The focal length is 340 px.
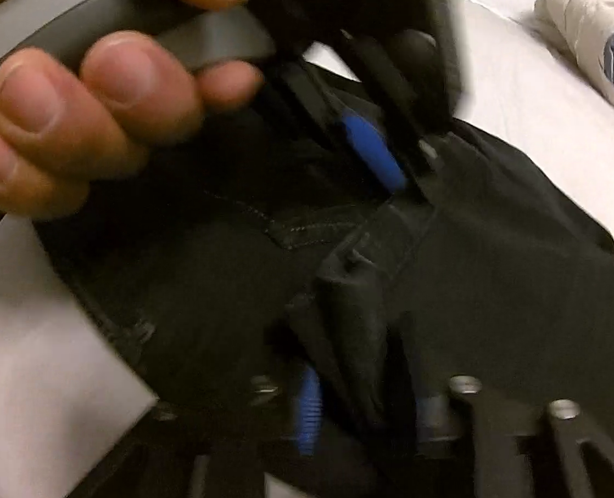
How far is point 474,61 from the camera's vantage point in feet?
1.438

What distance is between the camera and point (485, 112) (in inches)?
13.49

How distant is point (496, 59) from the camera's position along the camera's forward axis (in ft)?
1.581

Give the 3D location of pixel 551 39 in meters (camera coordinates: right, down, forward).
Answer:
(0.786, -0.703, 0.738)

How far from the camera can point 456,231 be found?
15.1 centimetres

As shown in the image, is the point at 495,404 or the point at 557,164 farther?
the point at 557,164

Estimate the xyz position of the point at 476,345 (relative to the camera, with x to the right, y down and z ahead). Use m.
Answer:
(0.068, 0.041, 0.122)

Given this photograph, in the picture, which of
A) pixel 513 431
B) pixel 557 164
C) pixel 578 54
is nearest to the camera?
pixel 513 431

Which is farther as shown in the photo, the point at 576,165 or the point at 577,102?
the point at 577,102

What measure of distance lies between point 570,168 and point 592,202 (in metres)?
0.057

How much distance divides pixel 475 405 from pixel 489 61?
0.607m

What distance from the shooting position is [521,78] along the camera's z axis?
45.4cm

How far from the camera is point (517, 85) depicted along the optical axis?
16.70 inches

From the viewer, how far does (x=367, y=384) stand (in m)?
0.096

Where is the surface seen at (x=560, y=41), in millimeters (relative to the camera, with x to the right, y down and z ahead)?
(784, -669, 697)

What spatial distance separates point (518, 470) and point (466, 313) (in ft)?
0.297

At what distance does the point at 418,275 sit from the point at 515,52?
0.743m

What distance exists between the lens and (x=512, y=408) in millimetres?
63

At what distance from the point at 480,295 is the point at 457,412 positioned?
3.21 inches

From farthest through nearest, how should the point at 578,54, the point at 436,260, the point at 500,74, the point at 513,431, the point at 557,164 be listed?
the point at 578,54 → the point at 500,74 → the point at 557,164 → the point at 436,260 → the point at 513,431

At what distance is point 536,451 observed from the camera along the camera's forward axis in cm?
5.2

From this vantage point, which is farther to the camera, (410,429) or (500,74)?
(500,74)

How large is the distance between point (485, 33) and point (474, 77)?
1.172 feet
